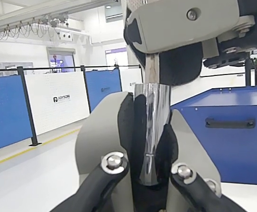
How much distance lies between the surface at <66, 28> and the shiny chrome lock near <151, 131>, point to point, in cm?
The direct distance between the surface at <66, 28> and the shiny chrome lock near <151, 131> works out to 706.3 centimeters.

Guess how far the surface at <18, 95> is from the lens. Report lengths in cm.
From the lens, the surface at <18, 95> is about 341.9 centimeters away.

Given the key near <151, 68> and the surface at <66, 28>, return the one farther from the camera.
Of the key near <151, 68> and the surface at <66, 28>, the camera is farther from the surface at <66, 28>.

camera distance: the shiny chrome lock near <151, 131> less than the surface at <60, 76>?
yes

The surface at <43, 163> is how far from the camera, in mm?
Seen from the camera, the surface at <43, 163> lies at a depth of 2782 millimeters.

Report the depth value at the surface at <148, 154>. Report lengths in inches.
Relative to the camera, the surface at <148, 154> sits at a depth of 4.1 inches.

